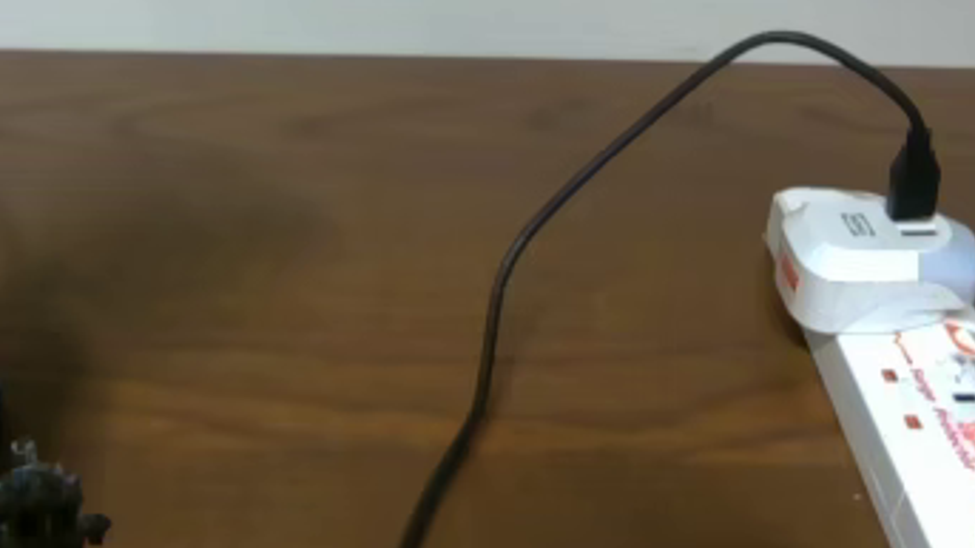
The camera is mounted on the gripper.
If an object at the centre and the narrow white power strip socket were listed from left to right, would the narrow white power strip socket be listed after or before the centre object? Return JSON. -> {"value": "after"}
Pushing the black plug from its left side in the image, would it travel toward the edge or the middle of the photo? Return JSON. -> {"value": "the edge"}
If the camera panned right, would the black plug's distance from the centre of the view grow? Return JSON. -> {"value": "no"}
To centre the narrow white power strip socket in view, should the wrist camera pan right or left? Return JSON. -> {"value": "right"}
